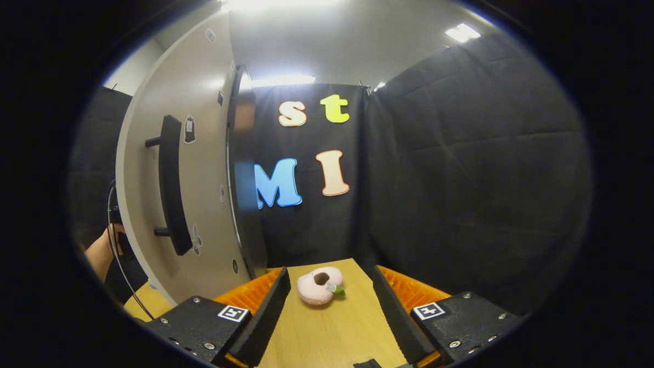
[request] Depth to point <282, 96>, please.
[reply] 110.0 centimetres.
[request] For point <413, 282> and point <365, 245>, whose distance to the camera is larger?
[reply] Point <365, 245>.
[request] For this image, determine the depth of point <414, 156>.
[reply] 80.1 centimetres.
[request] Compute the depth of point <267, 240> in camera coordinates.
[reply] 95.1 centimetres.
[request] distance from point <413, 282> to point <460, 199>?
[reply] 66.3 centimetres.
[request] How far away from the viewer does point <460, 199> sit?
[reply] 55.6 centimetres.
[request] What is the distance between the camera and point <253, 188>?
[reply] 62.3 centimetres.
